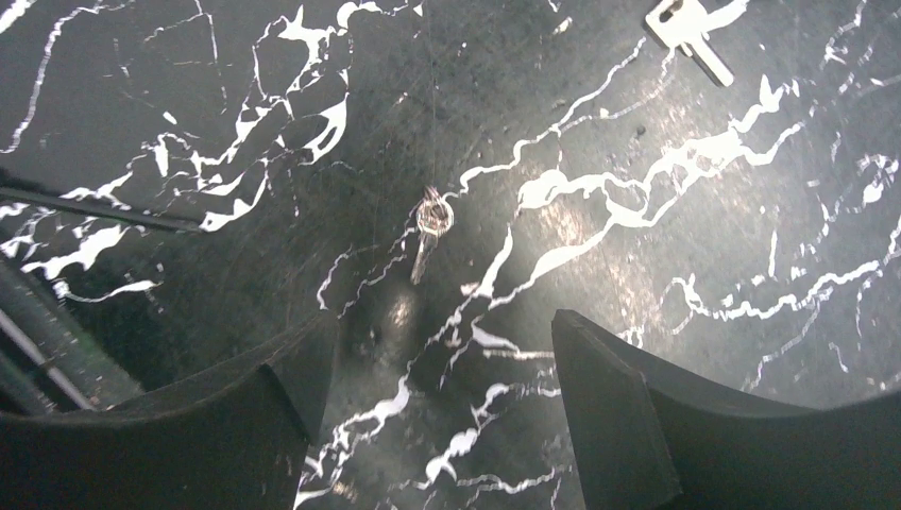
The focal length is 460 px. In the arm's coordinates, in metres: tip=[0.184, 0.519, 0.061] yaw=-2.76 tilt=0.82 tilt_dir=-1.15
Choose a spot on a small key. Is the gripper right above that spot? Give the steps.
Small key: pixel (429, 228)
Spot straight below the gripper: (434, 297)
Gap right in the image ~ -0.002 m
Gap up in the image ~ 0.028 m
Image right, in the arm's axes = (cos(yaw), sin(yaw)) = (cos(-2.76), sin(-2.76)) = (-0.928, -0.372)
Image up, in the arm's axes = (-sin(yaw), cos(yaw)) = (0.372, -0.928)
Move = gap right * image right + gap up * image up = -0.002 * (-0.928, -0.372) + 0.028 * (0.372, -0.928) = (0.012, -0.025) m
Target = tip + move = (0.184, 0.519) + (0.012, -0.025) = (0.196, 0.494) m
Distance to move = sqrt(0.012**2 + (-0.025)**2) = 0.028 m
Lined up (within 0.02 m)? 0.028 >= 0.02, so no
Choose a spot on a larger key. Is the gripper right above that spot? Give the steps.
Larger key: pixel (689, 30)
Spot straight below the gripper: (434, 297)
Gap right in the image ~ 0.099 m
Gap up in the image ~ 0.104 m
Image right, in the arm's axes = (cos(yaw), sin(yaw)) = (cos(-2.76), sin(-2.76)) = (-0.928, -0.372)
Image up, in the arm's axes = (-sin(yaw), cos(yaw)) = (0.372, -0.928)
Move = gap right * image right + gap up * image up = 0.099 * (-0.928, -0.372) + 0.104 * (0.372, -0.928) = (-0.053, -0.133) m
Target = tip + move = (0.184, 0.519) + (-0.053, -0.133) = (0.131, 0.386) m
Distance to move = sqrt((-0.053)**2 + (-0.133)**2) = 0.143 m
Lined up (within 0.02 m)? 0.143 >= 0.02, so no
